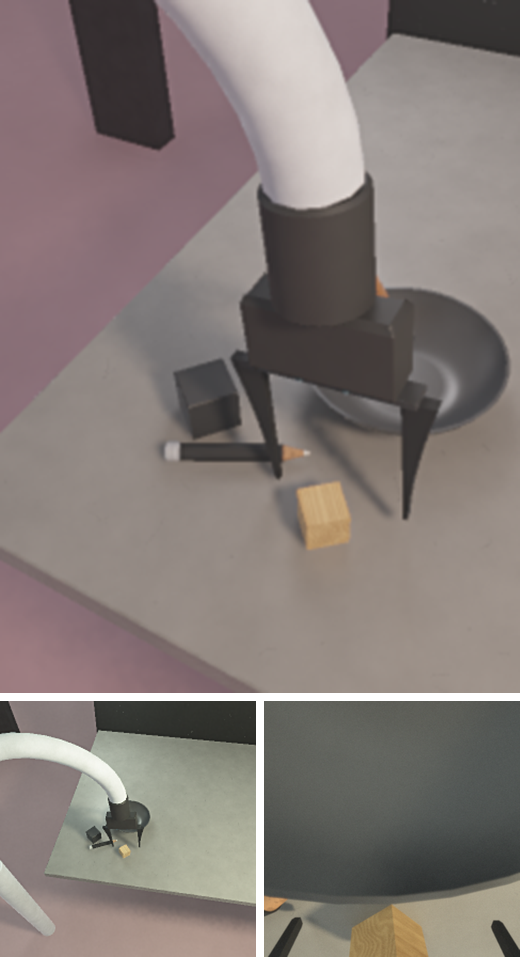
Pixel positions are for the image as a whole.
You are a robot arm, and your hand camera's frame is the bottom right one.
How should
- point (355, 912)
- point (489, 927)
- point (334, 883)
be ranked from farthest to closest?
point (489, 927), point (355, 912), point (334, 883)

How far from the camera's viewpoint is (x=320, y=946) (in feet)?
0.413

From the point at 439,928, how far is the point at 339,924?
0.067 meters

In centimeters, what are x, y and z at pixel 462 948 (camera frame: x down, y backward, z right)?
(9.4, -14.5, 5.6)

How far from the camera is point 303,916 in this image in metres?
0.109

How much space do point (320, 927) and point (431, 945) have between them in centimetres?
8.2

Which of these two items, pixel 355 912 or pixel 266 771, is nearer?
pixel 266 771

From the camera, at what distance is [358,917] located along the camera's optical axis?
0.372 ft

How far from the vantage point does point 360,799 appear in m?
0.057

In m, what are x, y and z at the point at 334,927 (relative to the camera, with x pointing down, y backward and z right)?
(0.062, -0.117, -0.036)

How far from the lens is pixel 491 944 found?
14.5cm

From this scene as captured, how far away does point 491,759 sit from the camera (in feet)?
0.188

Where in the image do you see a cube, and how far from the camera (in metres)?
[388,936], 0.096 metres

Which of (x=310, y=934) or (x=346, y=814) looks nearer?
(x=346, y=814)

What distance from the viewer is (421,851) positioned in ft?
0.176

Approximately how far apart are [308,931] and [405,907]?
63mm

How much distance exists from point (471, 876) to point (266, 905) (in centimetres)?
8.6

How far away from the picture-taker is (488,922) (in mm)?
129
